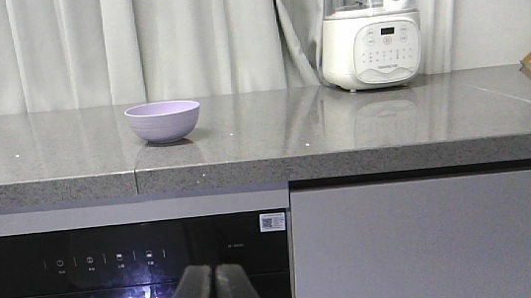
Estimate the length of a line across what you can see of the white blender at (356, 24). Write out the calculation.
True size: about 21.0 cm
Endpoints: (323, 24), (418, 24)
Size in pixels = 418 - 323 = 95 px
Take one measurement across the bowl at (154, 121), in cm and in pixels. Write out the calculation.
True size: about 11.5 cm
Endpoints: (128, 121), (196, 121)
Size in pixels = 196 - 128 = 68 px
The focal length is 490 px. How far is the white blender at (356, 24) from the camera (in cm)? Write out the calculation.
Depth = focal length * true size / size in pixels = 490 * 21.0 / 95 = 108.3 cm
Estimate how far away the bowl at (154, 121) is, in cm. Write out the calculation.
Depth = focal length * true size / size in pixels = 490 * 11.5 / 68 = 82.9 cm
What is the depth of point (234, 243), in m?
0.780
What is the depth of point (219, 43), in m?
1.298
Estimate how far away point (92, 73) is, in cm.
131.4
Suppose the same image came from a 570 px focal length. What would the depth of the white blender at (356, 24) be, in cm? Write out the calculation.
Depth = focal length * true size / size in pixels = 570 * 21.0 / 95 = 126.0 cm
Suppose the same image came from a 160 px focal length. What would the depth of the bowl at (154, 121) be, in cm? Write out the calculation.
Depth = focal length * true size / size in pixels = 160 * 11.5 / 68 = 27.1 cm
